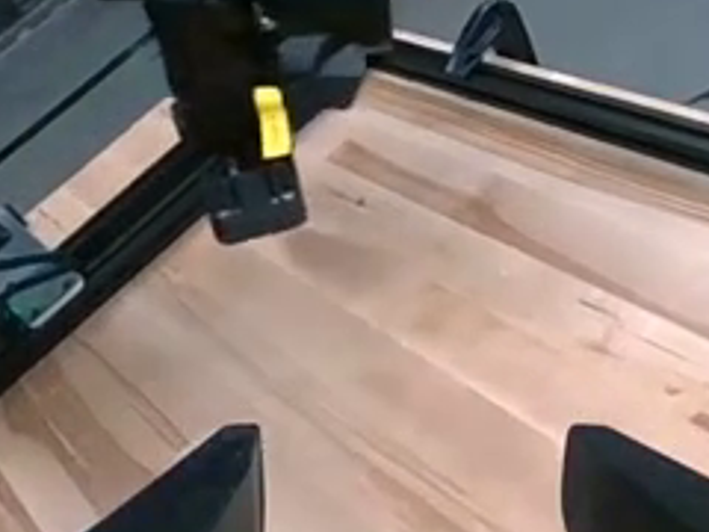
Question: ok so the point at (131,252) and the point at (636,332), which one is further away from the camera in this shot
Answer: the point at (131,252)

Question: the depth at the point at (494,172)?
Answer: ~62.5 centimeters

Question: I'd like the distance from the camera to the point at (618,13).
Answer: ~223.9 centimeters

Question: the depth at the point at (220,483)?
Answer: ~8.6 centimeters

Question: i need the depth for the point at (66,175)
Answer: ~265.4 centimeters

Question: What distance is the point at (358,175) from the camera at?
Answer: ~68.3 centimeters

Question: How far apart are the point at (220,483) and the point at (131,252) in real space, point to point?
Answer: ~64.1 centimeters

